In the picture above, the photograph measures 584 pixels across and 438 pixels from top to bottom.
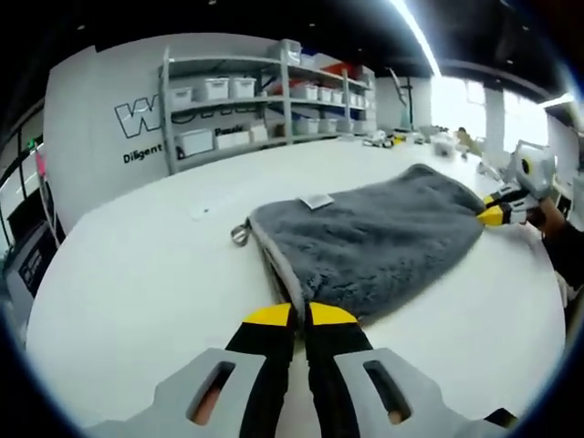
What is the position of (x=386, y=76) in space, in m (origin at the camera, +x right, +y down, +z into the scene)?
(2.672, -4.158, 4.050)

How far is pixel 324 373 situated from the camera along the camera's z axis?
0.053 meters

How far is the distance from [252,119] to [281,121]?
1.786 ft

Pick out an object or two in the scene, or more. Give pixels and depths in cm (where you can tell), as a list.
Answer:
- metal ring [239,234]
- white table [136,283]: 16.0 cm
- small white label [317,202]: 23.8 cm
- grey folded towel [374,242]: 17.1 cm

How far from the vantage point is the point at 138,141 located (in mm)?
1594

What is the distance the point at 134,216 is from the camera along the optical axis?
34.2cm

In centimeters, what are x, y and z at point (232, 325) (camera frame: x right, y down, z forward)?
(-4.8, 8.2, 12.7)

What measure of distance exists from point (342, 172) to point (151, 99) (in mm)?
2500

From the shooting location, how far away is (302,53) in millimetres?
2767

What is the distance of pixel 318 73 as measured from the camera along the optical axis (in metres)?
2.464

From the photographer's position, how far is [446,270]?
0.146m

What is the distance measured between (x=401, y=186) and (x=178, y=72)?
2.527m

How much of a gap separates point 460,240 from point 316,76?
137.68 inches

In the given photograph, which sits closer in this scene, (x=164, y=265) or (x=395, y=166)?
(x=164, y=265)

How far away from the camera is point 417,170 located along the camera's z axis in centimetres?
29.3

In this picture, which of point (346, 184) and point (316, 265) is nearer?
point (316, 265)

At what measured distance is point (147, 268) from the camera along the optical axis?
184 millimetres

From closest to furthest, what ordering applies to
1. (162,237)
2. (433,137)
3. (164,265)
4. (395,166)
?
(164,265) < (162,237) < (395,166) < (433,137)
